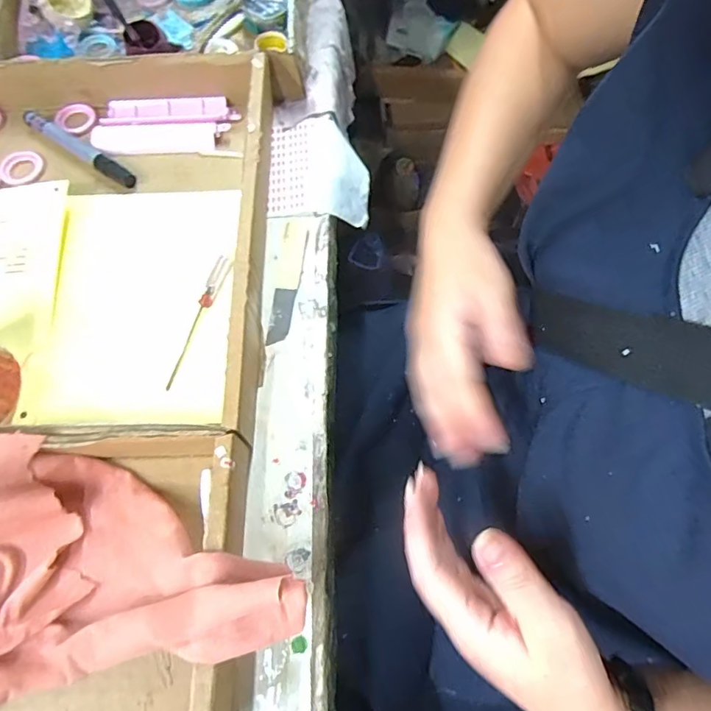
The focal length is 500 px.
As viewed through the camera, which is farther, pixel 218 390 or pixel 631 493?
pixel 218 390

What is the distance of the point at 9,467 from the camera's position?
0.32 metres

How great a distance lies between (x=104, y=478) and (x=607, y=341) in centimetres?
32.9

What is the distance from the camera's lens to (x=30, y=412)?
36.8 cm

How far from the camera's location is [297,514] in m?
0.35

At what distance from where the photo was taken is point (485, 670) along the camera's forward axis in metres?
0.24

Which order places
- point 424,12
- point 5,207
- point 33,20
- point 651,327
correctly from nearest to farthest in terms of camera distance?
point 651,327 → point 5,207 → point 33,20 → point 424,12

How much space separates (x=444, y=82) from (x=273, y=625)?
817mm

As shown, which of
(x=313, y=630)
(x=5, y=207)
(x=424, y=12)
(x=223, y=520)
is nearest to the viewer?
(x=223, y=520)

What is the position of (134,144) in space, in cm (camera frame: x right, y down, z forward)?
(-20.4, -19.5, 46.3)

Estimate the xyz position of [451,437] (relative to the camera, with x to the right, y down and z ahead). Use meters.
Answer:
(0.060, 0.052, 0.315)

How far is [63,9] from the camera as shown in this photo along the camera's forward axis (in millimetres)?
524

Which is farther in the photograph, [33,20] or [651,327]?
[33,20]

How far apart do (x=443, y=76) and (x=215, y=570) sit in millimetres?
806

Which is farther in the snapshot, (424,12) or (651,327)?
(424,12)

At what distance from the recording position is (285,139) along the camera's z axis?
1.563 ft

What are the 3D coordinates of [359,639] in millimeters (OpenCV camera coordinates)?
(4, 253, 446)

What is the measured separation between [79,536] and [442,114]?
79.7 cm

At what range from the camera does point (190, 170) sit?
0.46 metres

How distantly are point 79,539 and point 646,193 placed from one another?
0.38 m

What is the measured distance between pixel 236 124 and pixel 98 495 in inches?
13.51

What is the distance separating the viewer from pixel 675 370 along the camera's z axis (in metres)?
0.20

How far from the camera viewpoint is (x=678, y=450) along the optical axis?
19.7cm
